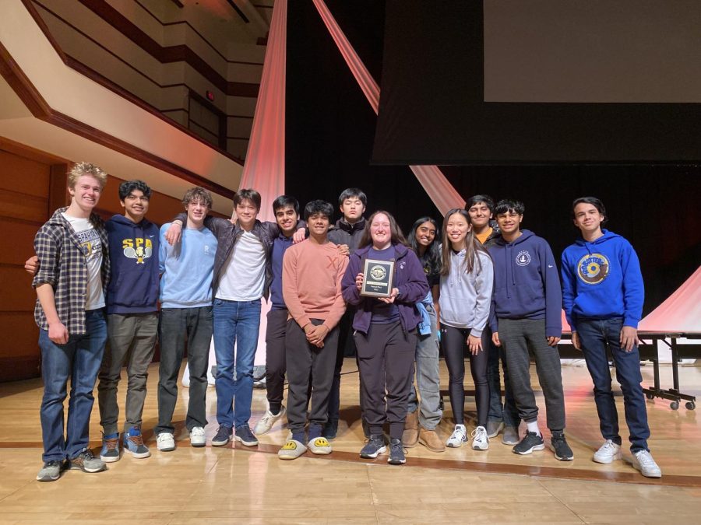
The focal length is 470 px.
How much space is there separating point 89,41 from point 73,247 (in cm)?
502

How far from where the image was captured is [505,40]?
4191 mm

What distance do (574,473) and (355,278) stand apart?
1.34 meters

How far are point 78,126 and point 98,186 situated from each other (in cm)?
262

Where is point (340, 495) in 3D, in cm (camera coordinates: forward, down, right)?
(185, 93, -4)

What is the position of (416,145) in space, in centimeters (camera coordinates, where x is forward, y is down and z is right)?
(408, -103, 58)

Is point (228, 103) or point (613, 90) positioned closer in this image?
point (613, 90)

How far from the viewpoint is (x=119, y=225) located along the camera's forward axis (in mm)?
2322

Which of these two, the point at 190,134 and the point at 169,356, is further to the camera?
the point at 190,134

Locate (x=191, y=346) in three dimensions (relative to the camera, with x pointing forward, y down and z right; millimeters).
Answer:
(2512, 454, -856)

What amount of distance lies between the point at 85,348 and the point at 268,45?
399 cm

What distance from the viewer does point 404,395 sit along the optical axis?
2.33 m

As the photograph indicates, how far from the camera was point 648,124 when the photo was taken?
3.99m

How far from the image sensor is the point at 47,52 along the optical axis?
3777mm

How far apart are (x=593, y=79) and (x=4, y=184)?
18.5 feet

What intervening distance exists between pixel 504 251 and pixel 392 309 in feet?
2.38

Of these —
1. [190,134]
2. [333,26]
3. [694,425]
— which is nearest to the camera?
[694,425]

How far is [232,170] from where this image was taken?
279 inches

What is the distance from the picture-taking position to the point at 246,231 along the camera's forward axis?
265 centimetres

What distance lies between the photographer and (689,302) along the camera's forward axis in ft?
17.0

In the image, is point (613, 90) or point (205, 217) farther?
point (613, 90)

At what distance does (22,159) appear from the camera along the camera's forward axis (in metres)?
4.79

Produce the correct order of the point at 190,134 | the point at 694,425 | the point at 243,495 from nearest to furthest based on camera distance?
the point at 243,495, the point at 694,425, the point at 190,134
